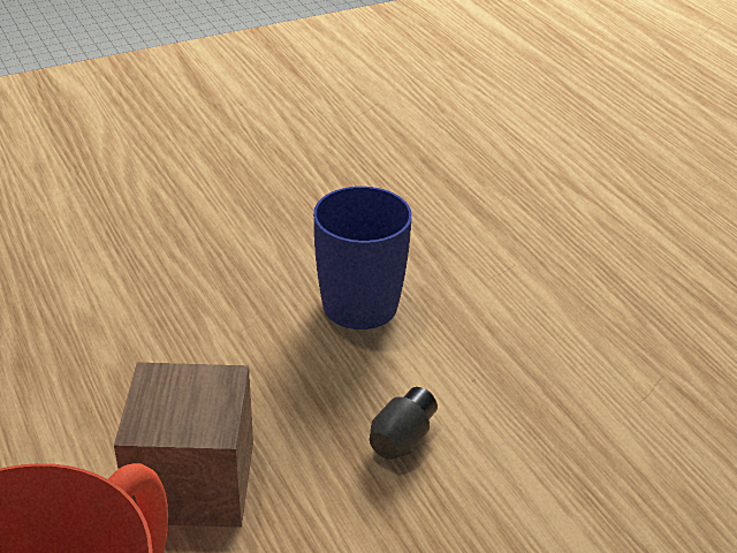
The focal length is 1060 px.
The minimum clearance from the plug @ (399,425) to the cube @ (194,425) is 2.0 in.
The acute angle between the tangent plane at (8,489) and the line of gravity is 1°.
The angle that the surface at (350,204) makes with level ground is 89°.
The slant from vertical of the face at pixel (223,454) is 2°.
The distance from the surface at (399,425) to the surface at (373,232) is 4.8 in.
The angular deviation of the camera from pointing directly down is 52°.
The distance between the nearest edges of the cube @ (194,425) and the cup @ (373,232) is 3.2 in.
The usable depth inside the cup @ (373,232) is 1.9 in.
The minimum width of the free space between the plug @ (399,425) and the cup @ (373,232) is 2.2 in.
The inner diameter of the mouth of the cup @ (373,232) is 1.7 in.
